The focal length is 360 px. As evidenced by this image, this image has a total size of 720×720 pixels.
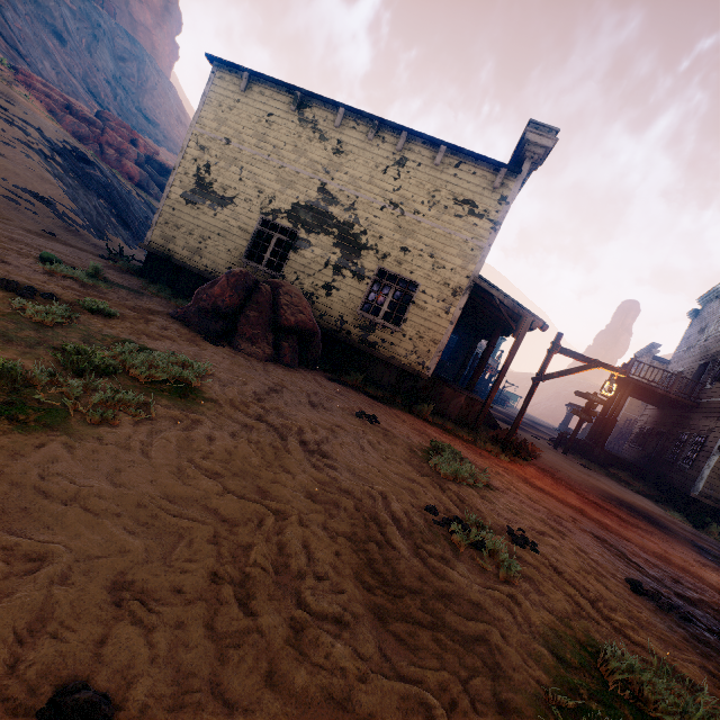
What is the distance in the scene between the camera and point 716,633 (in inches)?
159

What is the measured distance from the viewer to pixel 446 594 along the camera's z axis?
2574 mm

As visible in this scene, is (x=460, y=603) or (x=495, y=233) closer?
(x=460, y=603)

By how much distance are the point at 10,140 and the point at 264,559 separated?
921 inches

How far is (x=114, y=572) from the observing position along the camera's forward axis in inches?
64.3

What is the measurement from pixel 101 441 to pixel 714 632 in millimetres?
6484

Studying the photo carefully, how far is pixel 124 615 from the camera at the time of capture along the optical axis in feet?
4.78

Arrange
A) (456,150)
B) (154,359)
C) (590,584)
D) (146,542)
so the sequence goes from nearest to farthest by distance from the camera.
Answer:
(146,542), (590,584), (154,359), (456,150)

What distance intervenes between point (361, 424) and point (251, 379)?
1935 mm

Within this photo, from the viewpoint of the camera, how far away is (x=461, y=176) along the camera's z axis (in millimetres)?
10211

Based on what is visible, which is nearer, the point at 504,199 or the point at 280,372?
the point at 280,372

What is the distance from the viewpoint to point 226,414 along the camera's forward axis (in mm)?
3959

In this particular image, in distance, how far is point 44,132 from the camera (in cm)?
1964

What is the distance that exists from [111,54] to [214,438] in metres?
76.9

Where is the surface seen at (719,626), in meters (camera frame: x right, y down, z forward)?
(4.34, 3.21, 4.34)

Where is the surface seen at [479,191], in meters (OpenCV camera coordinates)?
(3.38, -4.74, 10.15)

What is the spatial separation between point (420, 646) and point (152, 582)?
1453mm

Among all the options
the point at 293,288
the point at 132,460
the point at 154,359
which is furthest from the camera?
the point at 293,288

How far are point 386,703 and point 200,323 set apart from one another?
7.21m

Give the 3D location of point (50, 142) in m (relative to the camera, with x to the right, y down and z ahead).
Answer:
(-16.65, -11.70, 19.34)

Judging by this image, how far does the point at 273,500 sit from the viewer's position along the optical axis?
109 inches

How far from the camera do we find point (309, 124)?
10.8 metres

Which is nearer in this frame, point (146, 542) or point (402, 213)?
point (146, 542)
